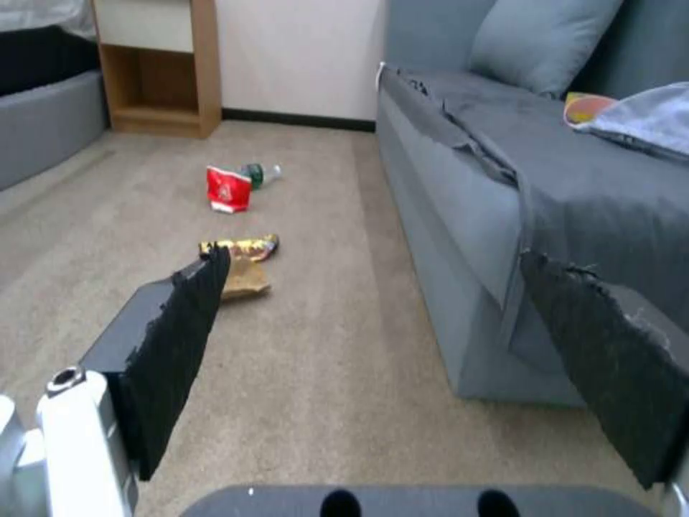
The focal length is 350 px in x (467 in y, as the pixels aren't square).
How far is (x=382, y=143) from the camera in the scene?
4.968ft

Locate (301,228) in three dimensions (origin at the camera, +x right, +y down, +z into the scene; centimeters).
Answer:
(-12.8, -6.8, 104.2)

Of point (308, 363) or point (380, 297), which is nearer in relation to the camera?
point (308, 363)

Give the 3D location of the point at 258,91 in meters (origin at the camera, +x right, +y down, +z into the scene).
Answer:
(-0.448, -0.653, 1.810)

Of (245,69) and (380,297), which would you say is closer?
(380,297)

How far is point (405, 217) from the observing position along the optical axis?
3.463 ft

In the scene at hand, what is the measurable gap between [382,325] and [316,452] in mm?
284

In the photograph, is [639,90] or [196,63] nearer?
[639,90]

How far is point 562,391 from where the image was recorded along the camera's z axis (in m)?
0.608

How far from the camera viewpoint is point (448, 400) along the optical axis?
24.50 inches

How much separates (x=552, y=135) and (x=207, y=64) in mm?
1453

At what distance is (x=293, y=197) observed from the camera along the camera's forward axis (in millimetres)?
1199

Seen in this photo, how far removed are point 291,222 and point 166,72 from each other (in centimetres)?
112.1

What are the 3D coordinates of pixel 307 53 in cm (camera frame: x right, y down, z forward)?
(-18.9, -78.0, 176.2)

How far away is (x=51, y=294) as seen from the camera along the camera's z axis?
0.728 m

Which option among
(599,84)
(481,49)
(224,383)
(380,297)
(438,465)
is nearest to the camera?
(438,465)

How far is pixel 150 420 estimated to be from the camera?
2.75 inches

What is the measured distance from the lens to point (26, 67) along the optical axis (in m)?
1.124

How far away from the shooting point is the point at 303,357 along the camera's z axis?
66.9 cm

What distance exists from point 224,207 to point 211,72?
0.830m

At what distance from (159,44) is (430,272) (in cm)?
133.1

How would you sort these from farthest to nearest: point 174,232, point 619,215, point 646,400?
point 174,232 → point 619,215 → point 646,400

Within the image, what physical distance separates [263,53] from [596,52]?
1405 millimetres
